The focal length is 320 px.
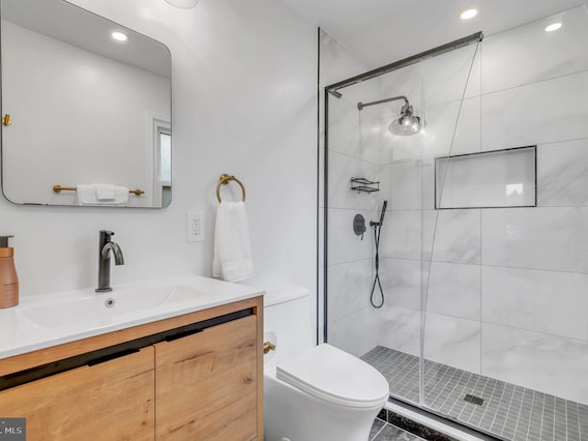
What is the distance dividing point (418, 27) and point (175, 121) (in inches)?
72.4

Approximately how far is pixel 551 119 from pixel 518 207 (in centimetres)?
58

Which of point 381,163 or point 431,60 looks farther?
point 381,163

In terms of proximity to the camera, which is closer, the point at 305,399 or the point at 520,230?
the point at 305,399

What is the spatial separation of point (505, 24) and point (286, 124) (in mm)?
1656

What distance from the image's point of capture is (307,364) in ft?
4.78

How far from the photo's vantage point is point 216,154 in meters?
1.58

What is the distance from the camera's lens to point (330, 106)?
2318mm

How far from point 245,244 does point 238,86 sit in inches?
33.2

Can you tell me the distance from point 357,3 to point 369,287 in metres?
1.95

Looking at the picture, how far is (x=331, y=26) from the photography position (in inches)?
88.0

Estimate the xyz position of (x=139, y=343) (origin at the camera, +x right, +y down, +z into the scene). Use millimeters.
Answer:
(-409, 323, 835)

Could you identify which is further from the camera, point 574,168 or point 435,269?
point 435,269

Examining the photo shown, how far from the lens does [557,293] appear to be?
6.83 ft

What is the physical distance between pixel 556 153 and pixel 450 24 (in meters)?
1.09

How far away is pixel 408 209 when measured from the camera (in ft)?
7.38

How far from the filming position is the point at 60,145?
1.10m

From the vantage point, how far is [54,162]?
1.09 meters

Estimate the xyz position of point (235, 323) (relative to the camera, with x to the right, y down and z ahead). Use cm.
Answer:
(-20, 35, 108)

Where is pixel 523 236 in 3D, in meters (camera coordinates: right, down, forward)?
(1.52, 0.11, 2.18)

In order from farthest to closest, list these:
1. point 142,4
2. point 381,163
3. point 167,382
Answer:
point 381,163 → point 142,4 → point 167,382

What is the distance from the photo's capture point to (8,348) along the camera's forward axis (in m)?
0.63

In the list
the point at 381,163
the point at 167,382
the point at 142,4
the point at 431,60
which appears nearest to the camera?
the point at 167,382
